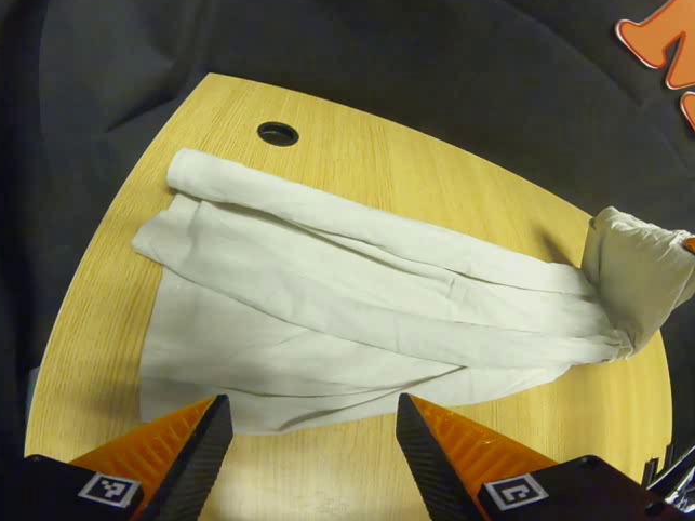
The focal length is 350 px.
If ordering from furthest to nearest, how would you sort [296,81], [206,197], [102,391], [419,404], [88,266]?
[296,81] → [206,197] → [88,266] → [102,391] → [419,404]

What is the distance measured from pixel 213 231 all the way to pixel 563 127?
583 mm

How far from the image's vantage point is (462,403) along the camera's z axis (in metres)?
0.30

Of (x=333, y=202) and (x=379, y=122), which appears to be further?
(x=379, y=122)

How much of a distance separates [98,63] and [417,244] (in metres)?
0.48

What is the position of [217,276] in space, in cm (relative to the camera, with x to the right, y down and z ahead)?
(-11.2, 1.6, 28.3)

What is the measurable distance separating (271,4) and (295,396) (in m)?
0.52

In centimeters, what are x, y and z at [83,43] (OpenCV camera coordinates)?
(-32.0, -31.4, 25.1)

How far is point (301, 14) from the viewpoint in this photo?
1.161 feet

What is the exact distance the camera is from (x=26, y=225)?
1.277ft

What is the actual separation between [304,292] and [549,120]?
0.52m

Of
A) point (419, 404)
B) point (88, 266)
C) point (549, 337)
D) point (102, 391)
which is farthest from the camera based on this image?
point (549, 337)

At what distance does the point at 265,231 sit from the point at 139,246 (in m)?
0.12

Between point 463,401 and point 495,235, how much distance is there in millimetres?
300

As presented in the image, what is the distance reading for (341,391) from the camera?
27.1cm

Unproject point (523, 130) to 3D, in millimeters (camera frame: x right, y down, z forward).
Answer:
(311, -253, 506)

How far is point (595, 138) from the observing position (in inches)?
18.86

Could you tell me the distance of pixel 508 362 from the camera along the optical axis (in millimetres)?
349

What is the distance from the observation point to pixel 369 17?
353mm

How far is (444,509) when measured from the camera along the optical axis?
74 mm

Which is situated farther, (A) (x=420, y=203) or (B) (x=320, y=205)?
(A) (x=420, y=203)

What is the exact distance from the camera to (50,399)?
0.541 feet

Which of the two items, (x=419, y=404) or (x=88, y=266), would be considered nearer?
(x=419, y=404)
